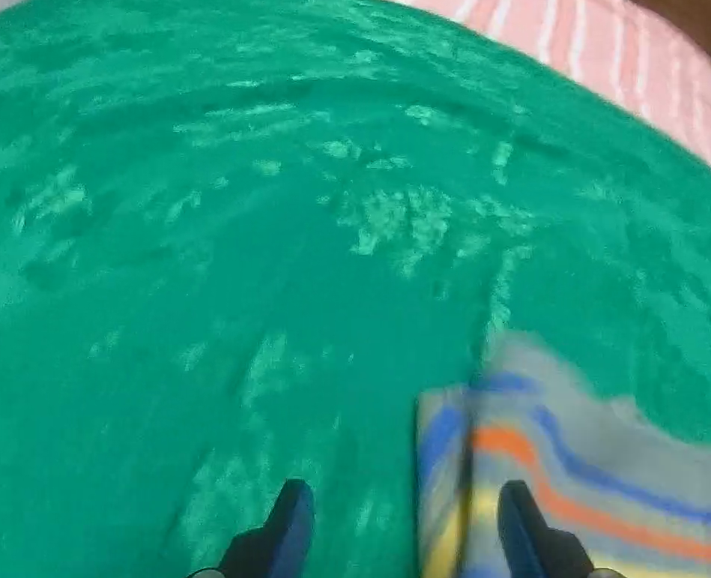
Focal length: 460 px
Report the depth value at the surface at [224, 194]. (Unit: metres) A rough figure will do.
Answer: 0.29 m or so.
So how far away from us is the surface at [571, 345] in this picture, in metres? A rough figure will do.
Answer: Approximately 0.28 m.
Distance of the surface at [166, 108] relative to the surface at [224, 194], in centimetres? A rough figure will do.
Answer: Just about 13 cm.
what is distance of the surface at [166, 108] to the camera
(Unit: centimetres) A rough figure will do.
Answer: About 35 cm.
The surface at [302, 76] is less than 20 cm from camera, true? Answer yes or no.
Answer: no
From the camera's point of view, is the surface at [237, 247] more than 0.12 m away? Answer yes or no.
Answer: yes
